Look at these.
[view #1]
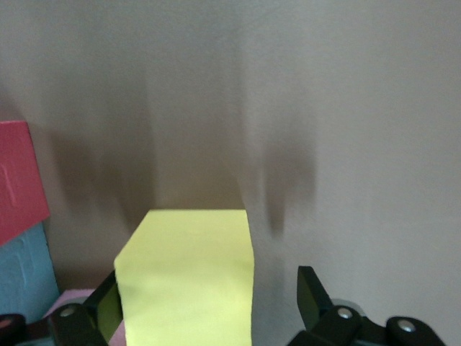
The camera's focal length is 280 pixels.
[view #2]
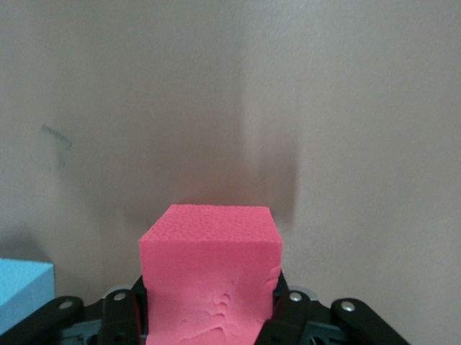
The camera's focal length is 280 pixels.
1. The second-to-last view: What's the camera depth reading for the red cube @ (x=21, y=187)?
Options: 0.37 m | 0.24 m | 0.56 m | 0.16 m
0.16 m
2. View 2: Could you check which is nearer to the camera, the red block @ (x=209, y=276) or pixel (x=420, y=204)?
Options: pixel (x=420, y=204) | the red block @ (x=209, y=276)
the red block @ (x=209, y=276)
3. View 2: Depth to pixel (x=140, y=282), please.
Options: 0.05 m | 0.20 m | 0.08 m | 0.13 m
0.13 m
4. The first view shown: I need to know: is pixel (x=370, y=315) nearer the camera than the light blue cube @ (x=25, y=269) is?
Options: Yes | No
No
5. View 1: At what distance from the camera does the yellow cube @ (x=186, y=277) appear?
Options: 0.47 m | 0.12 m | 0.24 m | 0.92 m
0.12 m
